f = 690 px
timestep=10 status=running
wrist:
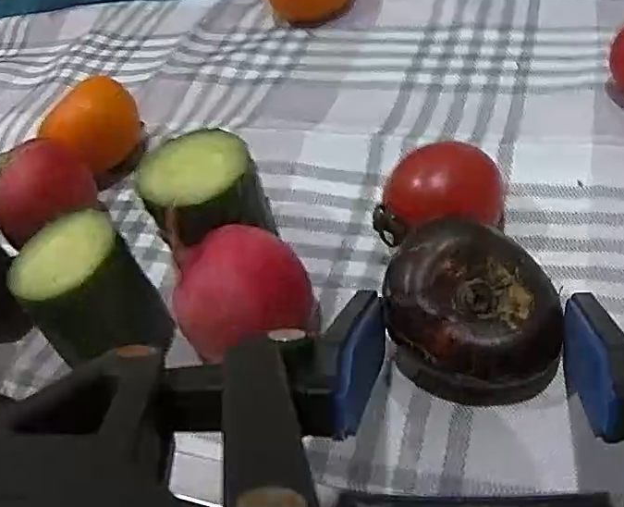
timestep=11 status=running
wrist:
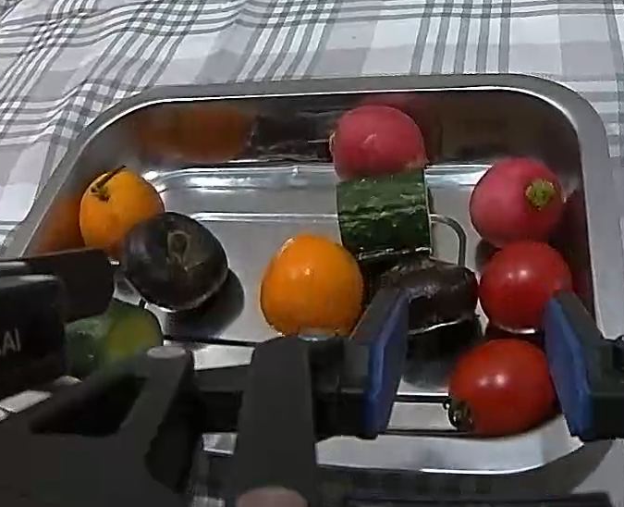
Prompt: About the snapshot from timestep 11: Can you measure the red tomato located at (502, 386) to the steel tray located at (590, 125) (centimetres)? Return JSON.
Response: {"estimate_cm": 12.1}

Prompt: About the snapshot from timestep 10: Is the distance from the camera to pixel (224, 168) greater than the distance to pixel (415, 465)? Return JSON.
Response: {"estimate": true}

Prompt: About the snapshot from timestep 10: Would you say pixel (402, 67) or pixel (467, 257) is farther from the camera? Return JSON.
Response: {"estimate": "pixel (402, 67)"}

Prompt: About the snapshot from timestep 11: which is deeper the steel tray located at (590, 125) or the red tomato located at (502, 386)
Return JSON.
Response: {"estimate": "steel tray"}

